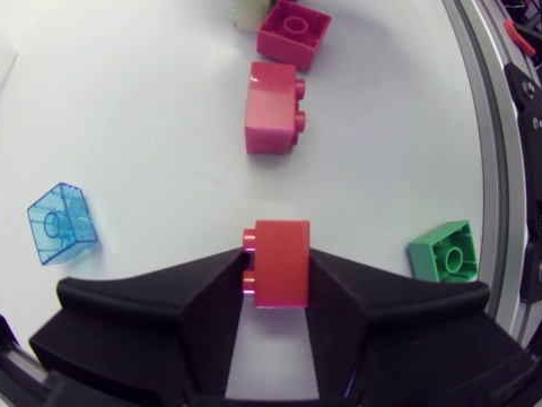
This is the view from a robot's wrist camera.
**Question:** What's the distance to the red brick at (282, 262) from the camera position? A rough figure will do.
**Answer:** The camera is 0.09 m from the red brick at (282, 262).

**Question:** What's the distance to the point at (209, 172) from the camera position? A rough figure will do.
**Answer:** The camera is 0.12 m from the point at (209, 172).

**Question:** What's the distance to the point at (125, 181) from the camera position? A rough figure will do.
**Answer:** The camera is 0.12 m from the point at (125, 181).

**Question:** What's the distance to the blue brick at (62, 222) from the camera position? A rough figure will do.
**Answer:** The camera is 0.09 m from the blue brick at (62, 222).

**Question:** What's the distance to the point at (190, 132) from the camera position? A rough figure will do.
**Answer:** The camera is 0.12 m from the point at (190, 132).

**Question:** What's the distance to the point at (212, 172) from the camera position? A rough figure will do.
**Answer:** The camera is 0.12 m from the point at (212, 172).

